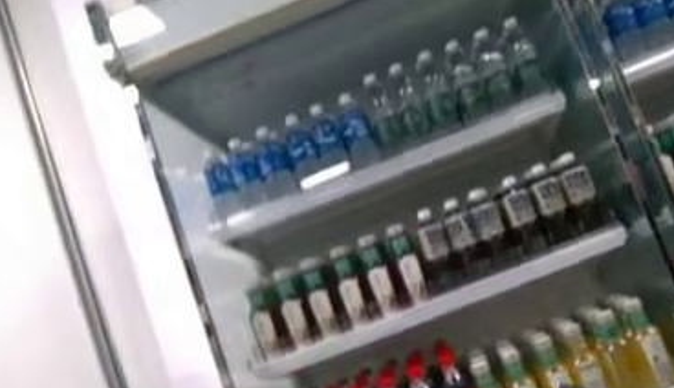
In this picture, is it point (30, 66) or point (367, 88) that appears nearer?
point (367, 88)

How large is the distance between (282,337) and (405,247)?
348 mm

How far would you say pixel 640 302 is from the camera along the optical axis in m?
1.230

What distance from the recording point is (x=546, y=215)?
132.2cm

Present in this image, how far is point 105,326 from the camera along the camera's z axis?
207.3cm

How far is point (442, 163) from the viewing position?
57.98 inches

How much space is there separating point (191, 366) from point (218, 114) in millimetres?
921

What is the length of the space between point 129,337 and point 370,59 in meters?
1.253

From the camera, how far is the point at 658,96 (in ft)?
4.962

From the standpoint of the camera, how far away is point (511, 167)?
158.1 centimetres

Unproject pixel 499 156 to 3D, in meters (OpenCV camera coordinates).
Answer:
(0.421, -0.096, 1.543)

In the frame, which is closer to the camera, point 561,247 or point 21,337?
point 561,247

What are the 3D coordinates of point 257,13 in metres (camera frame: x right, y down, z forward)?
(-0.159, -0.368, 1.314)

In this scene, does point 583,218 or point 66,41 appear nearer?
point 583,218

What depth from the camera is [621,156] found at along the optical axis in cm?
117.8

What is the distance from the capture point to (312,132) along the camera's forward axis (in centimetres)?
142.0

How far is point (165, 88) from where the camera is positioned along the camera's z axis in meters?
1.401

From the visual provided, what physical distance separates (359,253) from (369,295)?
0.324ft

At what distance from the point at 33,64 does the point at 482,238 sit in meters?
1.805

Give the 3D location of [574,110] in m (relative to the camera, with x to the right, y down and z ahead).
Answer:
(0.529, -0.185, 1.317)

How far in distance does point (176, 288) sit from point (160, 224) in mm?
228

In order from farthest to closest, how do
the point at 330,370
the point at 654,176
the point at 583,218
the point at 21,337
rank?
the point at 21,337 → the point at 330,370 → the point at 583,218 → the point at 654,176

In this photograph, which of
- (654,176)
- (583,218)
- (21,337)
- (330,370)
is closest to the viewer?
(654,176)
